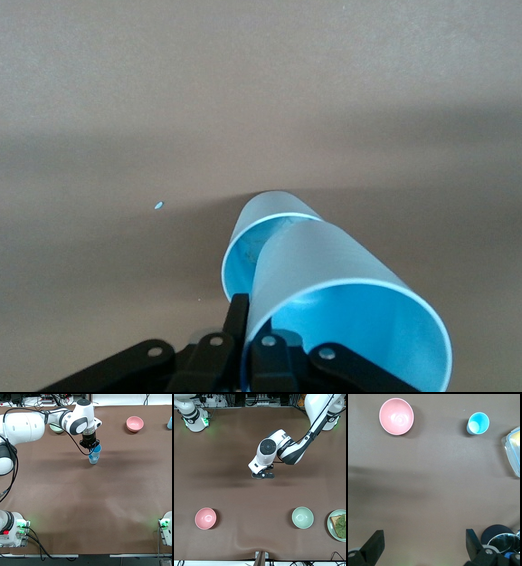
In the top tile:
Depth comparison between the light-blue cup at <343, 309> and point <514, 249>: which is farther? point <514, 249>
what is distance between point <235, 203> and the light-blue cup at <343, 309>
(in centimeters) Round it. 12
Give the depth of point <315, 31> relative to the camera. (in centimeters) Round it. 24
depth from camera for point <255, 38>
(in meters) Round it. 0.24
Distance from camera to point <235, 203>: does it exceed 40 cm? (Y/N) N
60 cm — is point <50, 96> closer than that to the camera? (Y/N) Y
